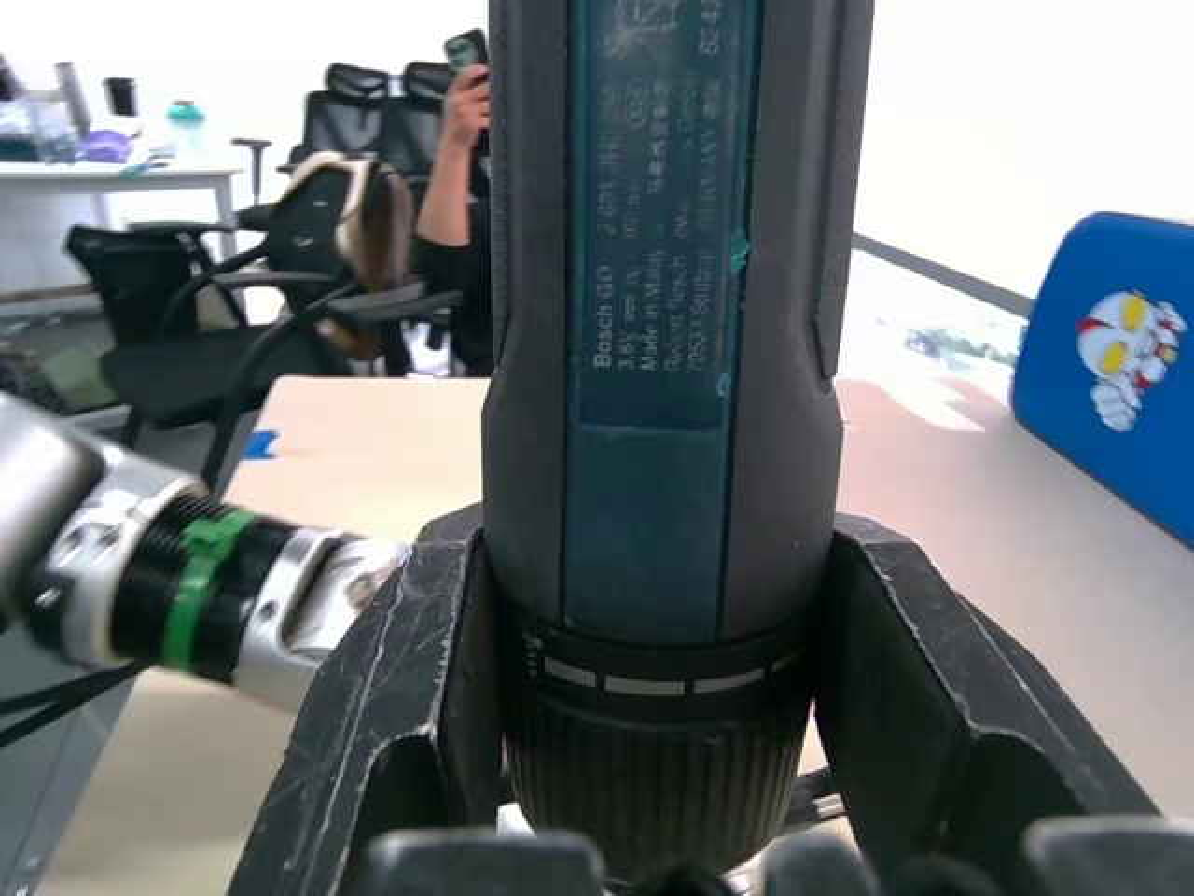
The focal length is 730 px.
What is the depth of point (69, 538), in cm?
20.6
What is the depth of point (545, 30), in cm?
6.1
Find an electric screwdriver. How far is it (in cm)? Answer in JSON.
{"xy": [678, 139], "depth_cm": 6.0}
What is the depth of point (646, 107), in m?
0.06
